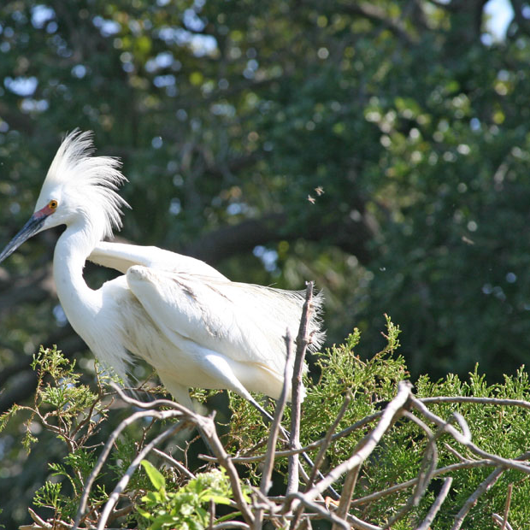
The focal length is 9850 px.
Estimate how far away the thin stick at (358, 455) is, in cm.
873.7
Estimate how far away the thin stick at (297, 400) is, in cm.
960.9
